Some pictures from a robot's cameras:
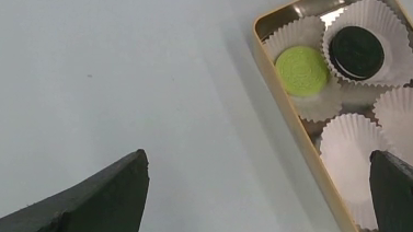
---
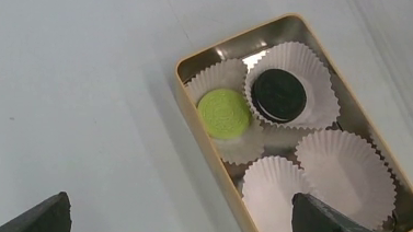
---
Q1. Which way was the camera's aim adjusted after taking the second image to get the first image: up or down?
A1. down

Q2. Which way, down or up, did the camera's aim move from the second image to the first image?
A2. down

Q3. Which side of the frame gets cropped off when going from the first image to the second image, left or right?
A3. left

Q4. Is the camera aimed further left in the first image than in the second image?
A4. yes

